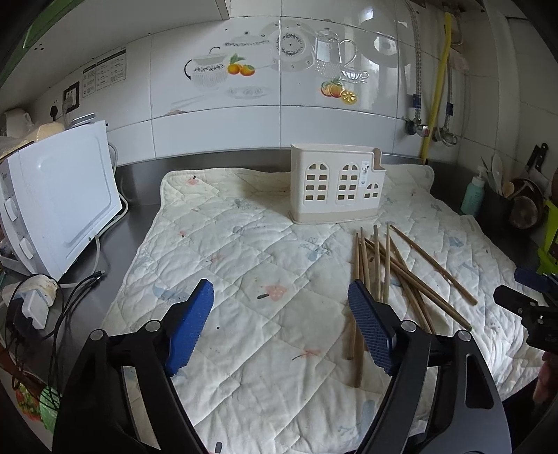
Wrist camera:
### Give the depth of the spot at pixel (310,134) relative to the camera. No need to be exact.
50 cm

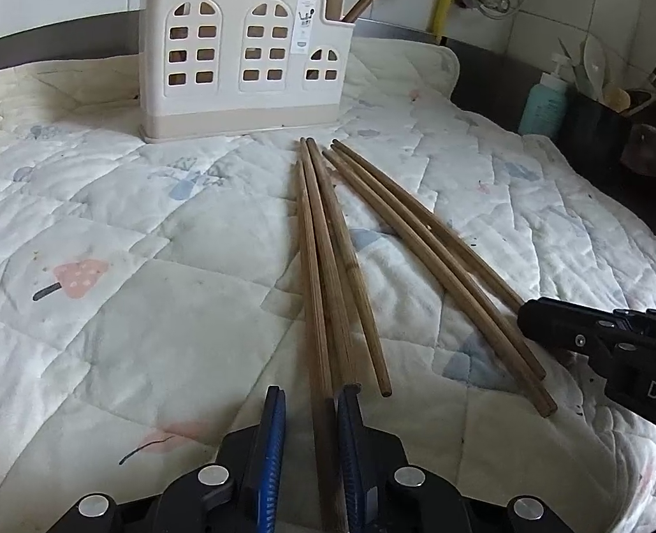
### Give the depth of the spot at pixel (553,190) relative to the camera. No need to be exact.
35 cm

